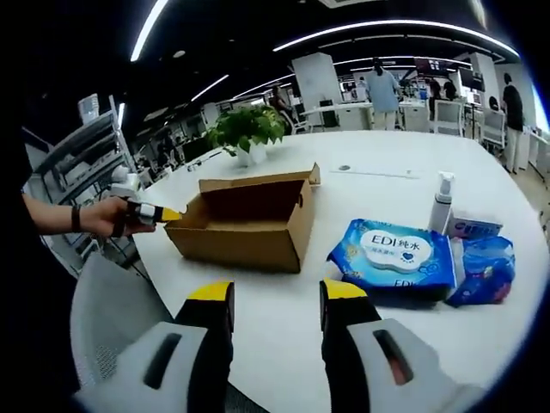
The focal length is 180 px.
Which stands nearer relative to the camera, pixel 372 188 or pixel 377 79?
pixel 372 188

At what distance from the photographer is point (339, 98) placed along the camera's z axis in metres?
4.564

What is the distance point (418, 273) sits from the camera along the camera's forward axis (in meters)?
0.154

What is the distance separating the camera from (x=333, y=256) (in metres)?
0.214

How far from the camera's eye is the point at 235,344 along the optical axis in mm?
184

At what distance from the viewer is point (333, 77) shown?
4269mm

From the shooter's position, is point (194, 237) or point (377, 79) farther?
point (377, 79)

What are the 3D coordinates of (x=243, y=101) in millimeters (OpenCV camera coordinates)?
(-1055, -3332, 5251)

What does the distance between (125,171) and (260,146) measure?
2.035 feet

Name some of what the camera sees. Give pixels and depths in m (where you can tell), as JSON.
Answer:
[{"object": "white pump bottle", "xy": [442, 202]}, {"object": "soft blue wet-wipe pack", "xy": [394, 256], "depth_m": 0.188}, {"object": "box", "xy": [249, 225], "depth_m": 0.418}]

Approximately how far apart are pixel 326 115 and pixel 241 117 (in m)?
3.907

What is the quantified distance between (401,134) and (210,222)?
95.6 centimetres

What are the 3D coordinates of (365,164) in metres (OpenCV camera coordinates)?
(0.293, -0.125, 0.530)

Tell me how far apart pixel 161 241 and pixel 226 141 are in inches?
19.12

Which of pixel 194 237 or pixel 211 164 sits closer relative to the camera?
pixel 194 237

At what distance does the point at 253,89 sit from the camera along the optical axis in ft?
16.922

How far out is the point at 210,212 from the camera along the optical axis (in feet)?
1.569

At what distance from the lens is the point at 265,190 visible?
1.311 feet
